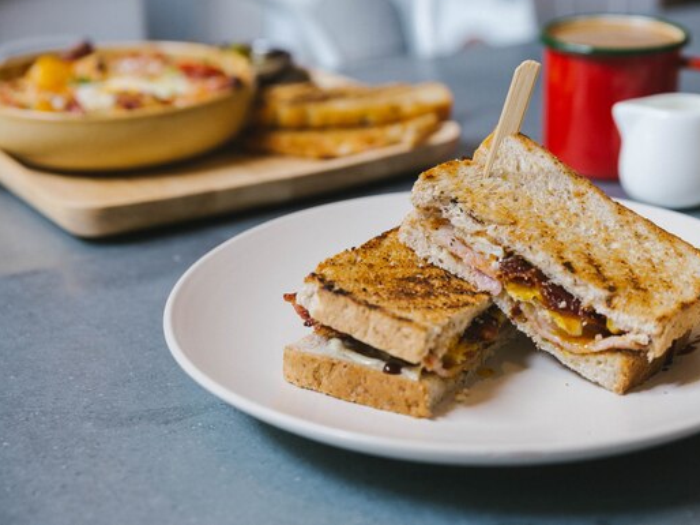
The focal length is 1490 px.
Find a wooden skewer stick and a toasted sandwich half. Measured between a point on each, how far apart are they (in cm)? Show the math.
Wooden skewer stick: at (514, 108), depth: about 64.0 cm
Toasted sandwich half: at (564, 261), depth: about 60.1 cm
Gap in the image plane: about 6.7 cm
Depth gap = 64.0 - 60.1 = 3.9 cm
Total distance = sqrt(gap in the image plane^2 + depth gap^2) = sqrt(6.7^2 + 3.9^2) = 7.8 cm
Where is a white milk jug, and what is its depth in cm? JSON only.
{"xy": [681, 147], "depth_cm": 76.8}
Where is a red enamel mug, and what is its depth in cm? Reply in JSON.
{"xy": [609, 81], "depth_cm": 80.6}
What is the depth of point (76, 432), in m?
0.58
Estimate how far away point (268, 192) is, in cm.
79.6
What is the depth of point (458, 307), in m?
0.59
